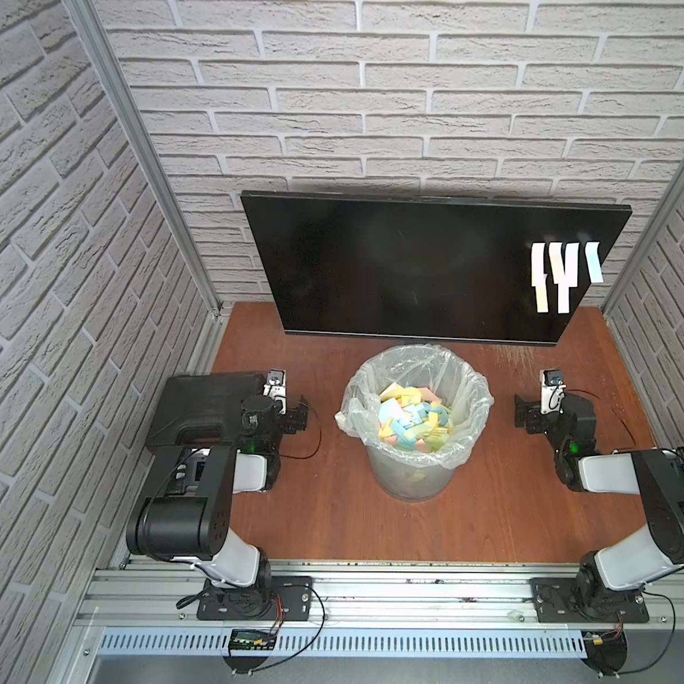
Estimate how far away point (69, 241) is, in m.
0.70
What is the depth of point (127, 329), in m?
0.86
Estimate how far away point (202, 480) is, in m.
0.49
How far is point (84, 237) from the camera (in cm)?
72.7
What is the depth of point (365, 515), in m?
0.86
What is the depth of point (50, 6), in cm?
64.8
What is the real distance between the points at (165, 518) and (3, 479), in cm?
32.3
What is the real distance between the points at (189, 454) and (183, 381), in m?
0.51
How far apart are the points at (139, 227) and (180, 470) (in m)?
0.62
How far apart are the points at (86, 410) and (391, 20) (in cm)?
88.0
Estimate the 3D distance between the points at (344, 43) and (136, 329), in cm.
70.7
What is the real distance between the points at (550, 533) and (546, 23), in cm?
95.5
